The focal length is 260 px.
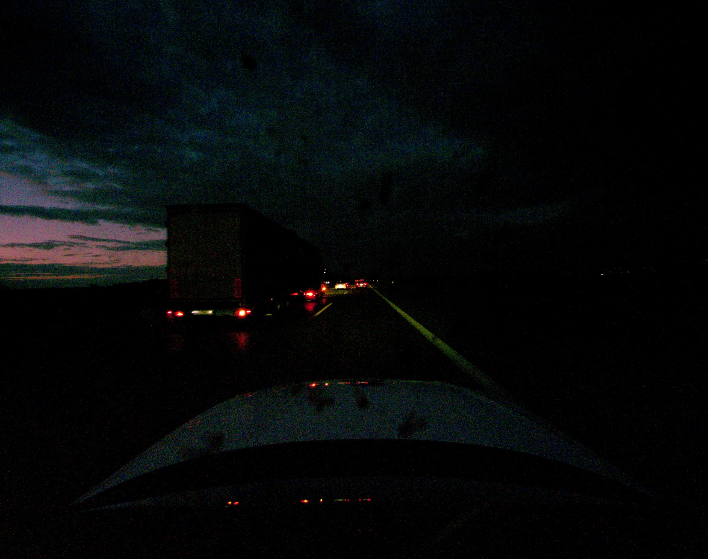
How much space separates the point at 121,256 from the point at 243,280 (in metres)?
2.96

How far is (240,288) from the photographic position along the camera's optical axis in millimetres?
7896

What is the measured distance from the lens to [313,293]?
772 inches

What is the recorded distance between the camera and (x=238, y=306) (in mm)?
8071

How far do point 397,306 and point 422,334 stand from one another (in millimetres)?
7757

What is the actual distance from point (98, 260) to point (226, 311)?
3.16 meters

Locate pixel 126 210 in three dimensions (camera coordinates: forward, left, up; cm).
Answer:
(681, 596, 171)

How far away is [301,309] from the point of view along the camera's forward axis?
14.1 meters

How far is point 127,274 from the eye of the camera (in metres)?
6.84

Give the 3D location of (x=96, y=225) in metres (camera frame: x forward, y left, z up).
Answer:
(6.54, 6.49, 1.27)

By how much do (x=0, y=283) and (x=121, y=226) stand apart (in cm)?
639

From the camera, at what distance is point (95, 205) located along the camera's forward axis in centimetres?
645

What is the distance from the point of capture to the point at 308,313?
12.5m

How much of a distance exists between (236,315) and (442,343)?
594 centimetres

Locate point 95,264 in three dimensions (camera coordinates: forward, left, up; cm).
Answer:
(651, 647, 32)

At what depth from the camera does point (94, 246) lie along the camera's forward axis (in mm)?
6422

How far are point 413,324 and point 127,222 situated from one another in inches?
337

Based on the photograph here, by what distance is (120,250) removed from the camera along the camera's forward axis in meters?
6.77
